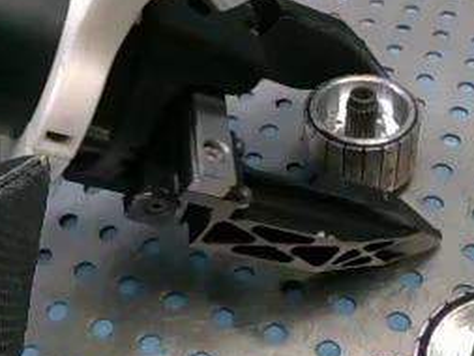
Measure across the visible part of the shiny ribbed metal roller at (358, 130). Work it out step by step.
Real size ≈ 3.2 cm
Endpoints: (306, 123), (416, 138)
Size in pixels = sqrt((416 - 306)^2 + (138 - 123)^2) = 111 px
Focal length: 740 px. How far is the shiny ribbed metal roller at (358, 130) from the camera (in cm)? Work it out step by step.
Distance = focal length * real size / size in pixels = 740 * 3.2 / 111 = 21.3 cm
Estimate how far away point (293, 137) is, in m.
0.254
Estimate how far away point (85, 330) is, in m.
0.203
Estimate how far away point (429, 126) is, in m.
0.252
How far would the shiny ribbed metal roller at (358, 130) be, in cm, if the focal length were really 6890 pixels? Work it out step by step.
Distance = focal length * real size / size in pixels = 6890 * 3.2 / 111 = 198.6 cm
